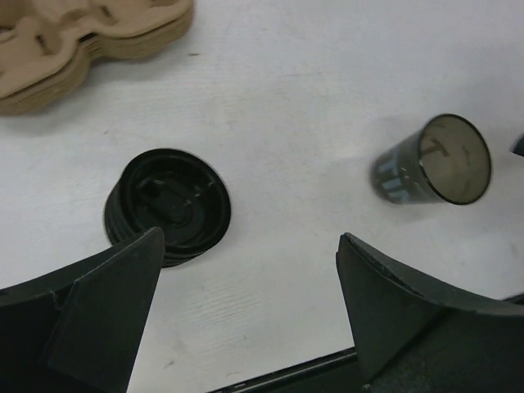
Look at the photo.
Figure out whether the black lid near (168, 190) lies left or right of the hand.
left
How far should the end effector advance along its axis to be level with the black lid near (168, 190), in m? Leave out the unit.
0.091
